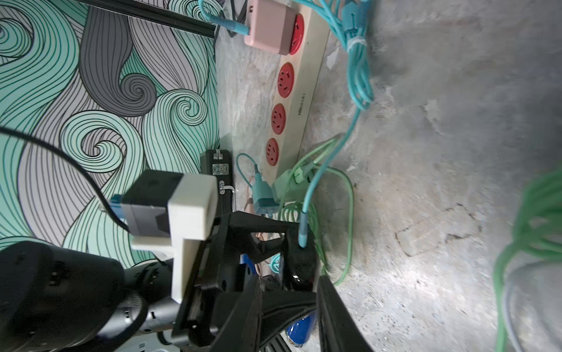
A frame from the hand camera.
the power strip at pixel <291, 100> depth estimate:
23.4 centimetres
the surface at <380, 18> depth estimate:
16.3 centimetres
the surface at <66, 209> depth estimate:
54.8 centimetres
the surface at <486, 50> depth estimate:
11.2 centimetres
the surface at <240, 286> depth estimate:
18.7 centimetres
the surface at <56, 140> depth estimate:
53.4 centimetres
